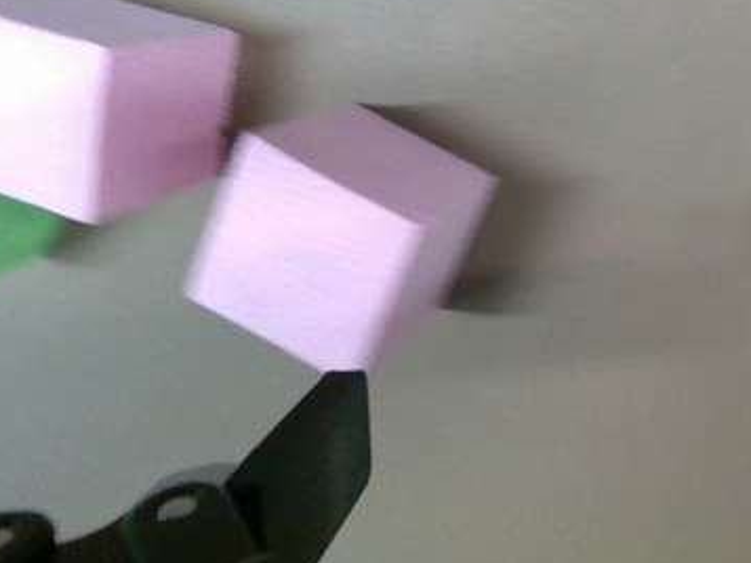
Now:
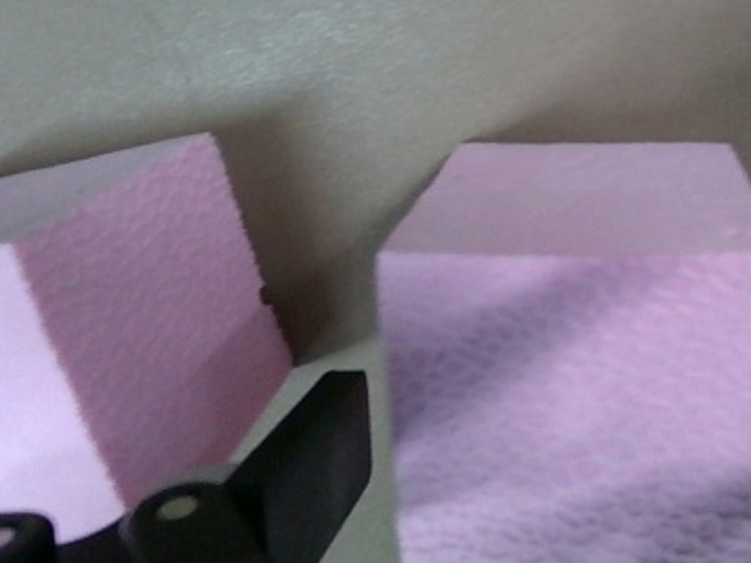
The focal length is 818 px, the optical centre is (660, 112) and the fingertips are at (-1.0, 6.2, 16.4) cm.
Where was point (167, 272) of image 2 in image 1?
[175, 95]
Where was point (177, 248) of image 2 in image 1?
[188, 85]
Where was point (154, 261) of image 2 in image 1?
[173, 88]
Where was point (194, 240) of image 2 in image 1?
[199, 85]
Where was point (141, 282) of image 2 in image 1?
[161, 97]
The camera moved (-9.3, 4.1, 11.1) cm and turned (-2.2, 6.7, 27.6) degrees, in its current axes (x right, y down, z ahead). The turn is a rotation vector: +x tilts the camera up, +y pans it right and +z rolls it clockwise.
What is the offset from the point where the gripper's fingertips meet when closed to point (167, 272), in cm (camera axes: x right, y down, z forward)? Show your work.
Same point in image 1: (175, 95)
Lens distortion: small
Without the rotation = (175, 95) rotated by (2.2, -6.7, -27.6) degrees = (86, 330)
Shift in x = 86 - 167 = -81 px
Pixels from centre = 86 - 660 = -574 px
Depth = (focal length * move right - pixels from centre * move ahead) / shift = (818 * (-9.3) - (-574) * 11.1) / (-81) = (-7607.4 - (-6371.4)) / (-81) = -1236 / (-81) = 15.3 cm
Right of the camera = (x - centre x) * depth / focal length = (167 - 660) * 15.3 / 818 = -9.2 cm
Down from the camera = (y - centre y) * depth / focal length = (272 - 112) * 15.3 / 818 = 3.0 cm
Offset = (right, down, depth) - fingertips = (-9.2, 3.0, 15.3) - (-1.0, 6.2, 16.4) = (-8.2, -3.2, -1.1) cm
Is that point where the fingertips would close? no
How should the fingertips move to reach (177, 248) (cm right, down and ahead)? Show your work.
Same point in image 1: (188, 85)
Lens distortion: small
Without the rotation = (188, 85) rotated by (2.2, -6.7, -27.6) degrees = (94, 314)
Shift in x = 94 - 177 = -83 px
Pixels from centre = 94 - 660 = -566 px
Depth = (focal length * move right - pixels from centre * move ahead) / shift = (818 * (-9.3) - (-566) * 11.1) / (-83) = (-7607.4 - (-6282.6)) / (-83) = -1324.8 / (-83) = 16.0 cm
Right of the camera ~ -9.6 cm
Down from the camera ~ 2.7 cm
Offset = (right, down, depth) - fingertips = (-9.6, 2.7, 16.0) - (-1.0, 6.2, 16.4) = (-8.6, -3.5, -0.4) cm
Is that point where the fingertips would close? no
